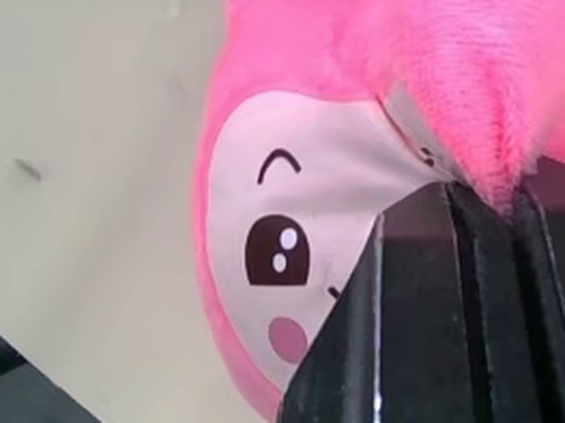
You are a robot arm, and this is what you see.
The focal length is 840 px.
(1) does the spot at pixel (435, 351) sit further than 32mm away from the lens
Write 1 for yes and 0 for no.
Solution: 1
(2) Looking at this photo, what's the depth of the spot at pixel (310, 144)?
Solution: Roughly 122mm.
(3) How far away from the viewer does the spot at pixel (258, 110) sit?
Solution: Depth: 132mm.
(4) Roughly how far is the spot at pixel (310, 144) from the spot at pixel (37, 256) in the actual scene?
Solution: Looks like 103mm.
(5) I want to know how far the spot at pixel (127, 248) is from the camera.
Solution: Estimated at 197mm.
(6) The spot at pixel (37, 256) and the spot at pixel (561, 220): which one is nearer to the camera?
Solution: That would be the spot at pixel (561, 220).
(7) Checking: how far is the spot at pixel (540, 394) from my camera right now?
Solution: 63mm or so.
